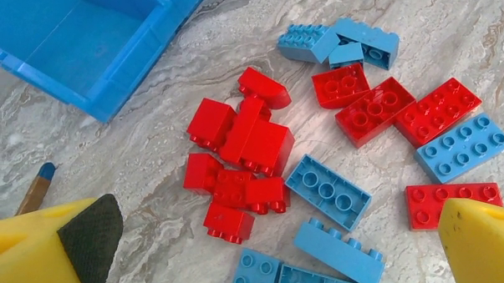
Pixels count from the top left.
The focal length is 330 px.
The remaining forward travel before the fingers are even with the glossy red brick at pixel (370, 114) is 185 mm.
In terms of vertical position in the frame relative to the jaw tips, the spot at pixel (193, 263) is further down.
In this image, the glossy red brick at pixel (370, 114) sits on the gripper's right.
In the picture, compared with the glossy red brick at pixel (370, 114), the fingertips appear lower.
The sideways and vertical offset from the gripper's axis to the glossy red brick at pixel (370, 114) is 84 mm to the right and 69 mm down.
